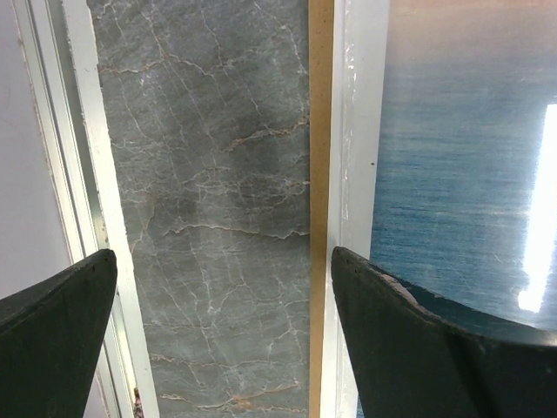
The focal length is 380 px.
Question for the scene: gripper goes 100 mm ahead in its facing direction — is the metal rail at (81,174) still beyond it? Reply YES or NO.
NO.
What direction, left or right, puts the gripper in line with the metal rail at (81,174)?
Left.
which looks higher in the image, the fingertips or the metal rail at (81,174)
The metal rail at (81,174).
